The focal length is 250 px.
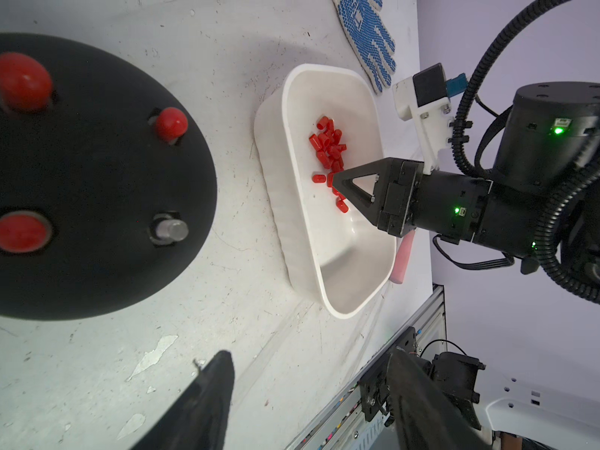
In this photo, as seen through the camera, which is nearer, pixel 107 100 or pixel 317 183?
pixel 107 100

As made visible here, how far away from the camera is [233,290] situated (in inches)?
10.06

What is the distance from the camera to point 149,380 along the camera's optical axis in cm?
20.8

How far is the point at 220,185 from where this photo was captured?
246 millimetres

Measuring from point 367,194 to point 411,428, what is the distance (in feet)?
0.783

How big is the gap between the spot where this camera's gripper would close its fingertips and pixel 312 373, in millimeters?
272

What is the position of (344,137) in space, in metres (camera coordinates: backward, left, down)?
(-0.352, -0.064, -0.116)

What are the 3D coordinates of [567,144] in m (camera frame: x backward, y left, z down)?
(-0.151, -0.173, -0.049)

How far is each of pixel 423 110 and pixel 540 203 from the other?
4.67 inches

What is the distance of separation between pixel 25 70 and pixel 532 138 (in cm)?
25.0

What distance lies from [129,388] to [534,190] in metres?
0.329

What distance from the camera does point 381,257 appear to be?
35.5 cm

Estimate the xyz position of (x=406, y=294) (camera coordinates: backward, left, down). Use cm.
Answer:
(-52.4, -22.7, 13.7)

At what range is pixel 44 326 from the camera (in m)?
0.169

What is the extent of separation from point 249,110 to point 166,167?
18.3 centimetres

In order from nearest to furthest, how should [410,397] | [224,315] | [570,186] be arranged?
[410,397]
[570,186]
[224,315]

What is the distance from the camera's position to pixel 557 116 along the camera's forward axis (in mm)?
148

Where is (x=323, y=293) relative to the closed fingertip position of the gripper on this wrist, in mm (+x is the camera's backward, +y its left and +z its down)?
(-151, -17, 13)

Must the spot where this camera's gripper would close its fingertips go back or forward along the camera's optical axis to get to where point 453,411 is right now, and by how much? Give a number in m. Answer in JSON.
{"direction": "back", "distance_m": 0.032}

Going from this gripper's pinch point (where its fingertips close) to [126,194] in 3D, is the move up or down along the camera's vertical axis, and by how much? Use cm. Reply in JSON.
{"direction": "up", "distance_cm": 6.0}

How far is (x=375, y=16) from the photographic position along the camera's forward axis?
0.427 metres

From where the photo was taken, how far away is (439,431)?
6.4 cm

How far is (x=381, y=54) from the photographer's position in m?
0.442

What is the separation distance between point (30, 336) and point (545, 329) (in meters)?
0.821

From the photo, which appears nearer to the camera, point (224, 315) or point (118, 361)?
point (118, 361)

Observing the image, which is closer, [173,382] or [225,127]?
[173,382]

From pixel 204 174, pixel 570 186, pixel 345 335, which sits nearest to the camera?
pixel 204 174
